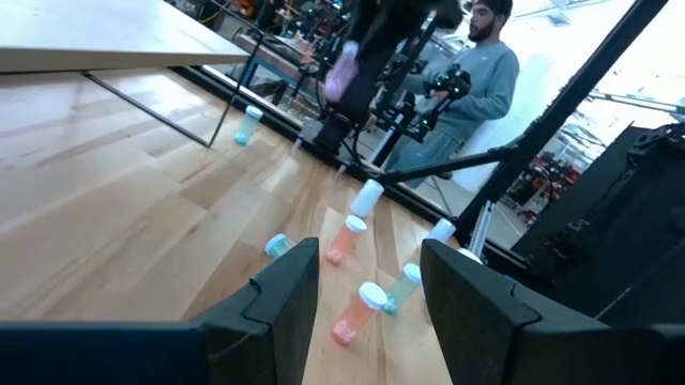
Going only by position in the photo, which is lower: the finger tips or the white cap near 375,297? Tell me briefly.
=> The white cap near 375,297 is lower in the photo.
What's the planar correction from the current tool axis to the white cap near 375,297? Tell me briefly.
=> Move 2 centimetres to the right and 14 centimetres down.
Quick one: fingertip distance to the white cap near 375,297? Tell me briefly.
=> I estimate 21 centimetres.
